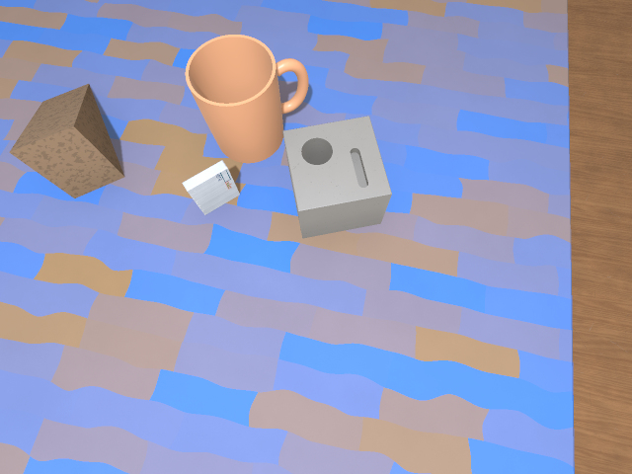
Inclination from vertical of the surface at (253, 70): 1 degree
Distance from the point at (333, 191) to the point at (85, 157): 21.5 centimeters
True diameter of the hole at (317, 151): 2.5 centimeters
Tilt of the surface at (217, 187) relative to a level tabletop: 90 degrees
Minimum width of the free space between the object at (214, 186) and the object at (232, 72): 2.6 centimeters
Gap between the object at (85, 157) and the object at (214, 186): 8.4 centimeters
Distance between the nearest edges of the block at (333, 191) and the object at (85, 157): 15.9 centimeters
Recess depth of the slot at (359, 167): 0.6 centimeters
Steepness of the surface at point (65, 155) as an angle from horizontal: 90 degrees
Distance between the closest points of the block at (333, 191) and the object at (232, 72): 2.1 centimeters
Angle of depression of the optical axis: 70 degrees
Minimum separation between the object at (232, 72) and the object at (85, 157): 9.2 centimeters
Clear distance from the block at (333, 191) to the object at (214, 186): 5.0 centimeters
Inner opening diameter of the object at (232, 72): 6.6 centimeters
